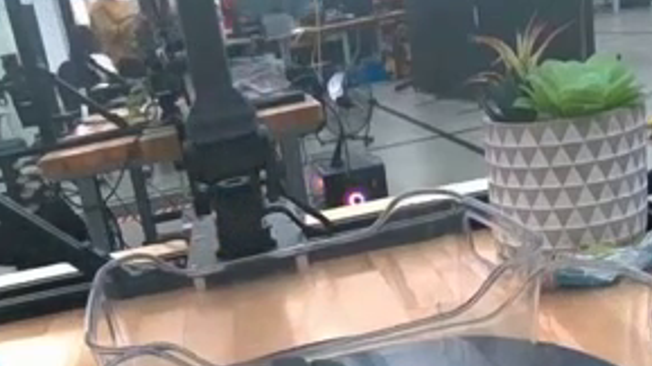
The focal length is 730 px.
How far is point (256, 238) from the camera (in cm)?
75.8
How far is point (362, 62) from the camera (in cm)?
435.1
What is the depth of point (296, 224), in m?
0.797
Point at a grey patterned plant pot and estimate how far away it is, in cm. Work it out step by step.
Location: (569, 163)
Edges: (562, 119), (576, 247)
Span in pixels = sqrt((576 - 562)^2 + (247 - 119)^2) = 129 px
Real span: about 10.7 cm
Depth = focal length * real span / span in pixels = 730 * 10.7 / 129 = 60.6 cm
